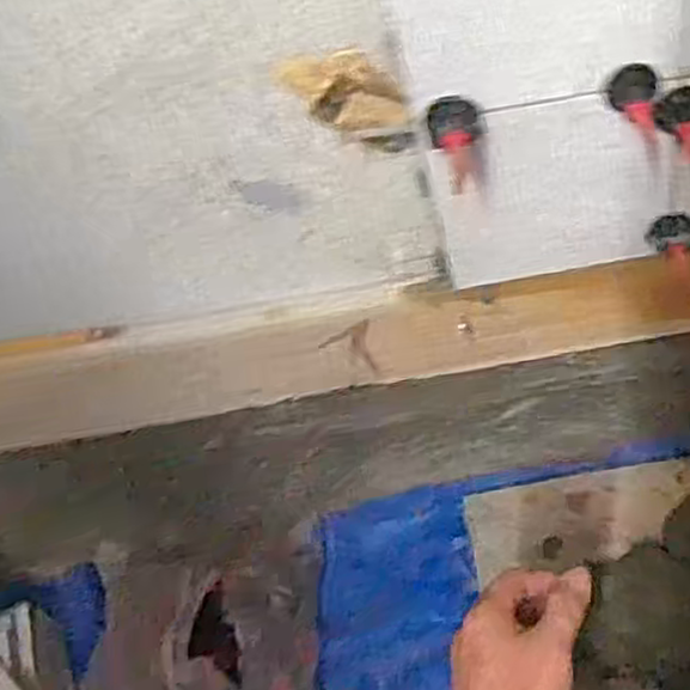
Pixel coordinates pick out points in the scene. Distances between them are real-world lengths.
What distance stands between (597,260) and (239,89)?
0.826 ft

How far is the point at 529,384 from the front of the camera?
72.7 centimetres

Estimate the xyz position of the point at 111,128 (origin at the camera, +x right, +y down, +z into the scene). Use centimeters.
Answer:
(-12.1, -11.9, 51.6)

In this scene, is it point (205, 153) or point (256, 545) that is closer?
point (205, 153)

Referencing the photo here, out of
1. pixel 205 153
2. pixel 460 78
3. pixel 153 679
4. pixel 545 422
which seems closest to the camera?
pixel 460 78

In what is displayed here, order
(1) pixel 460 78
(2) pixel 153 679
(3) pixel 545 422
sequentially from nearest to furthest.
(1) pixel 460 78 < (3) pixel 545 422 < (2) pixel 153 679

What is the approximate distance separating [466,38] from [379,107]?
0.067 meters

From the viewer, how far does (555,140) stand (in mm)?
492

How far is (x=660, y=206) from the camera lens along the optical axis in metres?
0.537

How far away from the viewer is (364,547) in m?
0.899

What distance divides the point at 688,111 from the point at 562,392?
324 mm

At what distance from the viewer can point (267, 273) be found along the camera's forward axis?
2.006ft

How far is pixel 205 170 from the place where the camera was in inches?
21.53

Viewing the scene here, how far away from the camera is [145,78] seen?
48.9cm

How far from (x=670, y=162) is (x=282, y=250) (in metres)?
0.255

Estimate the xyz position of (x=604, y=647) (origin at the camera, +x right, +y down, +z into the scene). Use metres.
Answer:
(0.238, 0.276, 0.770)

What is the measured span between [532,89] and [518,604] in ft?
1.024

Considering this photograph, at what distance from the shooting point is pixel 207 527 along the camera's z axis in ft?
2.900

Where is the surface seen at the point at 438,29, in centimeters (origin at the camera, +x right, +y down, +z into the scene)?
(4.8, -15.6, 43.1)

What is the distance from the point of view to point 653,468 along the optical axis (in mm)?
844

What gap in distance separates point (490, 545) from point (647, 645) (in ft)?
0.587

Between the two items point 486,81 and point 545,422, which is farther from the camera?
point 545,422
